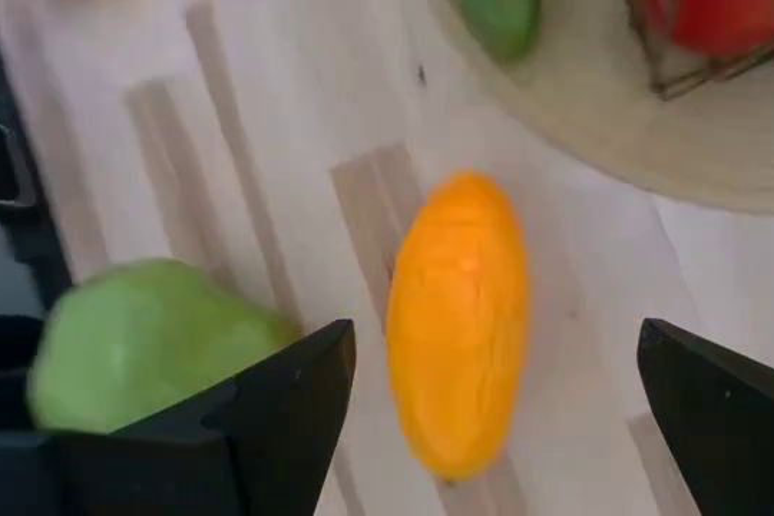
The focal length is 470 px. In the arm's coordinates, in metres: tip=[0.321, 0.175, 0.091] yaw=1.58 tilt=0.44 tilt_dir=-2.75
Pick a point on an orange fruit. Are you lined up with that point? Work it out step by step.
Orange fruit: pixel (457, 318)
Going straight down, the gripper lands at: (513, 322)
Error right in the picture ≈ -0.019 m
Error up in the picture ≈ 0.001 m
Picture right, in the arm's axes = (cos(yaw), sin(yaw)) = (cos(1.58), sin(1.58)) = (-0.009, 1.000)
Picture up, in the arm's axes = (-sin(yaw), cos(yaw)) = (-1.000, -0.009)
Move = error right · picture right + error up · picture up = -0.019 · (-0.009, 1.000) + 0.001 · (-1.000, -0.009) = (-0.001, -0.019) m
New position = tip + move = (0.321, 0.175) + (-0.001, -0.019) = (0.320, 0.156) m
Distance to move = √((-0.001)² + (-0.019)²) = 0.019 m
Lined up (within 0.02 m)? 0.019 < 0.02, so yes
